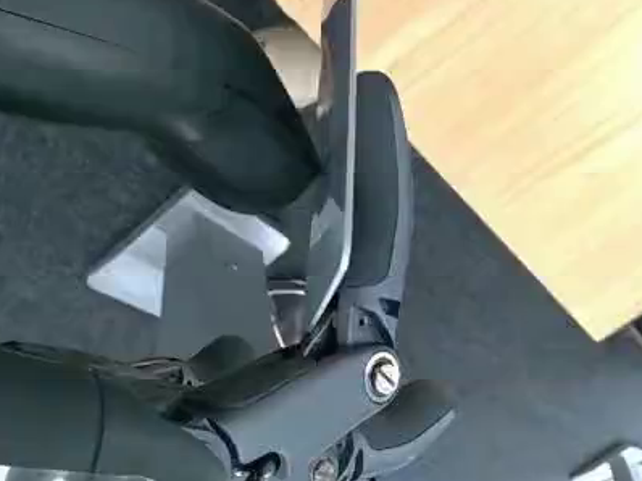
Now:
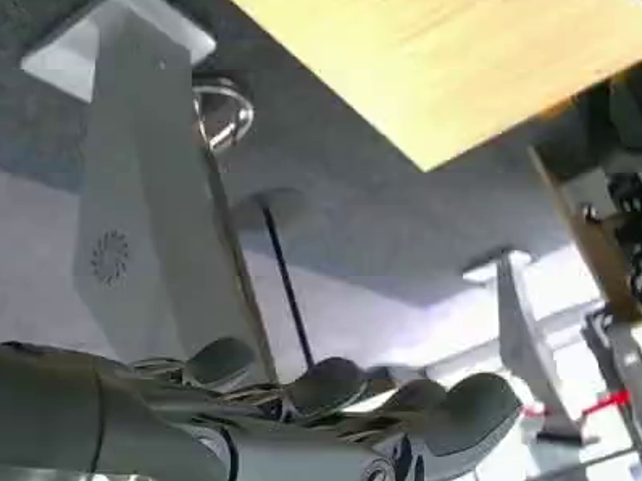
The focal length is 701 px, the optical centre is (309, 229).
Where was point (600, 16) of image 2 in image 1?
out of view
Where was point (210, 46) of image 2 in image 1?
[283, 245]
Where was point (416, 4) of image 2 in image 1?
[607, 92]
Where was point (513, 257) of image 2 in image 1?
[627, 454]
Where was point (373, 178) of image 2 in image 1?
[464, 375]
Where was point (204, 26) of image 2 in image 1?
[276, 226]
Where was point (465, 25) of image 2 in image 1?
out of view
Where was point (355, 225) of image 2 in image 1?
[448, 430]
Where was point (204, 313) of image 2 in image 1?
out of view
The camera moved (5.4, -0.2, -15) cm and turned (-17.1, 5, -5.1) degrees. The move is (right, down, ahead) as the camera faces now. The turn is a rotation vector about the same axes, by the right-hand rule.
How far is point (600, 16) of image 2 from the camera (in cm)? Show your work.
Same point in image 1: out of view, so can't triangulate
Depth ≈ 54.6 cm
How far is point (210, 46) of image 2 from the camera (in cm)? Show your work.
Same point in image 1: (283, 245)
Lens distortion: small
With the camera's turn undone = (283, 245) rotated by (17.1, -5, 5.1) degrees = (227, 25)
Parallax in y = 25 − 46 = -21 px
Pixels from centre = 25 − 229 = -204 px
Depth = (focal length × move down − pixels from centre × move ahead) / parallax = (701 × (-0.2) − (-204) × (-15)) / (-21) = (-140.2 − 3060) / (-21) = -3200.2 / (-21) = 152.4 cm
